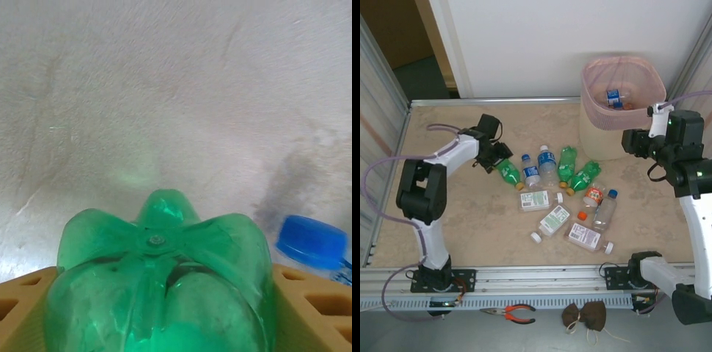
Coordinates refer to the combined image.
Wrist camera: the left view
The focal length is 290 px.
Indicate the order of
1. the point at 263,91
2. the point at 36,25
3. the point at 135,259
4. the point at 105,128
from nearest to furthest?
1. the point at 135,259
2. the point at 36,25
3. the point at 105,128
4. the point at 263,91

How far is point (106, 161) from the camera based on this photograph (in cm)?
12.0

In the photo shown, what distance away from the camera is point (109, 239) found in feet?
0.24

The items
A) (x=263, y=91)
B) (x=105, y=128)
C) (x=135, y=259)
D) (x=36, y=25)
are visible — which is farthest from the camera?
(x=263, y=91)

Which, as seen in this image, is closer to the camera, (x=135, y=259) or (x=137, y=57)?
(x=135, y=259)

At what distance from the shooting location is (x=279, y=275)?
0.08 meters

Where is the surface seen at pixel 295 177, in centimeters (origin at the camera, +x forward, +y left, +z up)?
(16.7, -6.8, -0.1)

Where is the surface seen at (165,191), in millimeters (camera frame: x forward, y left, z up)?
(96, 4, -5)

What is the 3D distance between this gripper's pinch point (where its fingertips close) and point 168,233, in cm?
2.8

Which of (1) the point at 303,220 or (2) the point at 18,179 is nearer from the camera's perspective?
(2) the point at 18,179

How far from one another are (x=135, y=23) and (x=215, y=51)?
0.04 metres

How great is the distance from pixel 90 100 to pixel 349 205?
0.18m

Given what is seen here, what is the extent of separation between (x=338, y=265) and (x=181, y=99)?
0.362ft

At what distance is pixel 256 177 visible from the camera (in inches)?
6.13

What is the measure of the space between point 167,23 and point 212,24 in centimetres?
2.1

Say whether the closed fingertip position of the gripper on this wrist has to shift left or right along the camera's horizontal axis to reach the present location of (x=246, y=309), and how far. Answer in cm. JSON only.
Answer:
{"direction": "right", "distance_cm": 2.0}

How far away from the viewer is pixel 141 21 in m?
0.11

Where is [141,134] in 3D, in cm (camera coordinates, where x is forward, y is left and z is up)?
(12.3, 1.5, 1.8)

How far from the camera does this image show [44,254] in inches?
4.78

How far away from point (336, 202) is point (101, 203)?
0.15 m

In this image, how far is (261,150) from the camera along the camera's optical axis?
0.499ft

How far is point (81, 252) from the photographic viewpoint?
7.1 centimetres

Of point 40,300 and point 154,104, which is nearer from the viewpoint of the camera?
point 40,300

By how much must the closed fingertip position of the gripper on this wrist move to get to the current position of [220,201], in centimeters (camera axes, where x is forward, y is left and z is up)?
(5.7, -2.9, 2.0)

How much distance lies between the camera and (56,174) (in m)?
0.11

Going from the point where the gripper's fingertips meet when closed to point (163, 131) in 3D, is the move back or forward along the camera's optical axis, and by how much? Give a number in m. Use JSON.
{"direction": "forward", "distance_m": 0.033}
